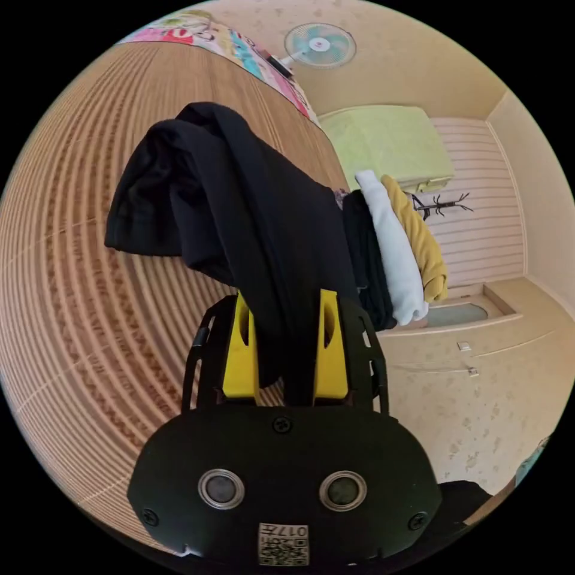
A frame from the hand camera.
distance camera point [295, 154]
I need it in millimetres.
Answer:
about 319 mm
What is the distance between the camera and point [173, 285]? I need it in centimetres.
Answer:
about 11.8 cm
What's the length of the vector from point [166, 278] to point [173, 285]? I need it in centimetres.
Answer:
about 0.8 cm
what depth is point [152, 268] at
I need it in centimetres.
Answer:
about 10.3 cm
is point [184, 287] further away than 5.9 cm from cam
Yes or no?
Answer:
yes
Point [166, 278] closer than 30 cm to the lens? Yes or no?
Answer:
yes
